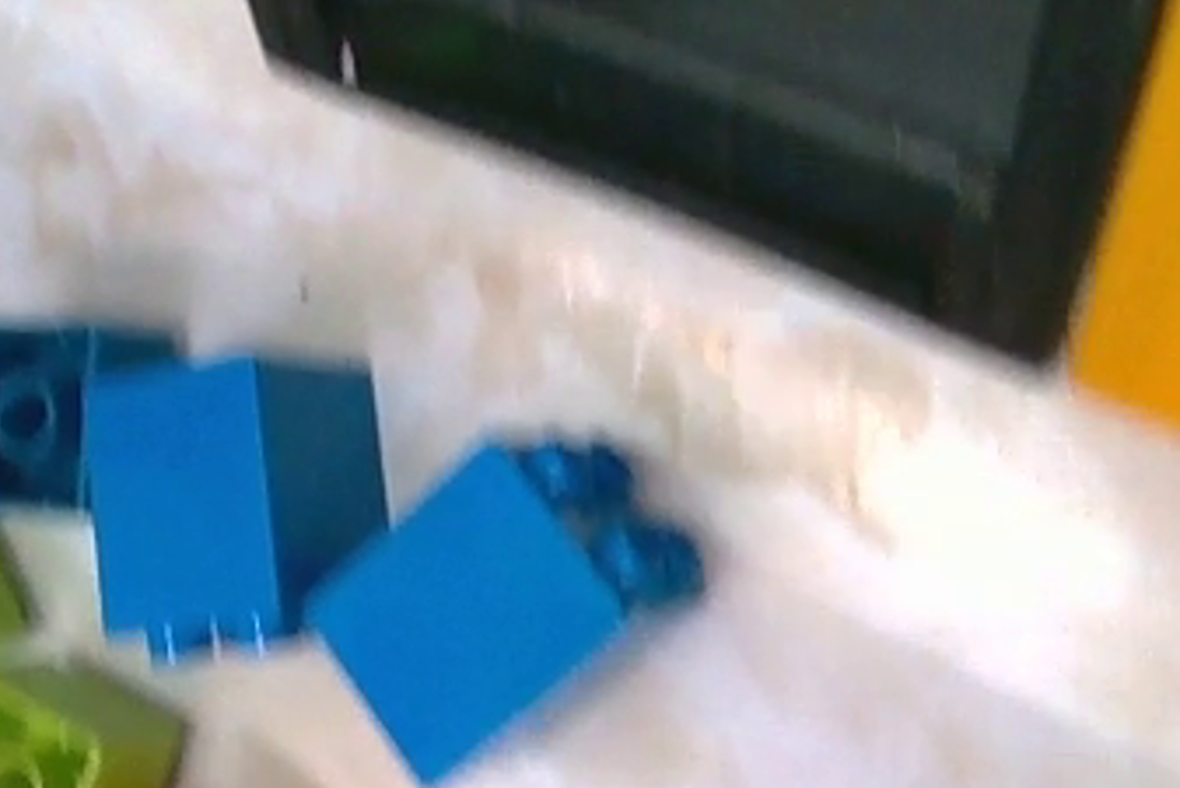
Is the horizontal gap from the blue brick seen at (12, 372) to the right edge bigger than half the image width?
Yes
If a marble started at the blue brick seen at (12, 372) and rolled straight toward the right edge of the photo, would it cross the photo's centre line?
Yes
Assuming x increases rightward, does the blue lego seen at (239, 464) have a smaller x-coordinate than the image's centre pixel?
Yes
